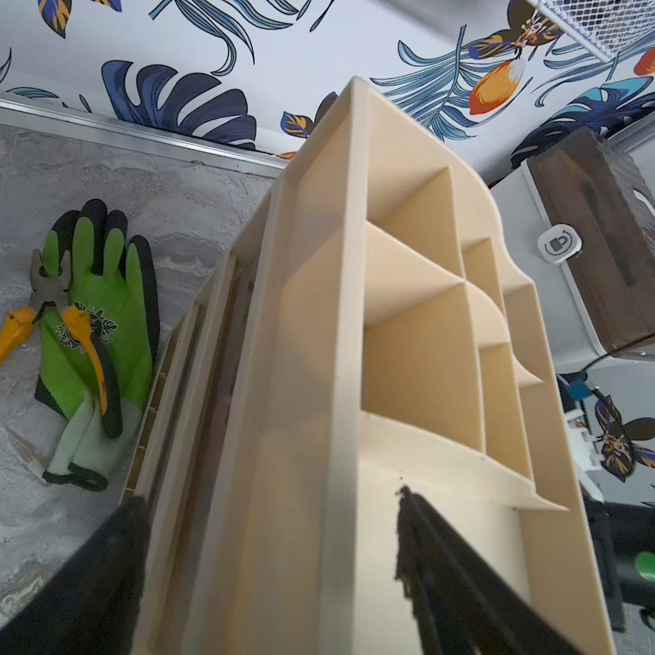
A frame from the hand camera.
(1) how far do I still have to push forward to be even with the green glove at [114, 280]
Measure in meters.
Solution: 0.251 m.
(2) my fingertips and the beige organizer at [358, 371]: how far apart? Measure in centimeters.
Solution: 4.2 cm.
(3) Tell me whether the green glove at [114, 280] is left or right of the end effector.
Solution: Left.
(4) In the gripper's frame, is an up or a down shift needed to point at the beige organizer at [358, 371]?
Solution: Up.
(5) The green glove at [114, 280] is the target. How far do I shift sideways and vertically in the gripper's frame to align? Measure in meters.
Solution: Left: 0.148 m / down: 0.042 m.
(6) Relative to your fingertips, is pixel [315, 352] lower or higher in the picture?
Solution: Higher.
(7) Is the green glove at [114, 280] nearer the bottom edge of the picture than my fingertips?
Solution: No.
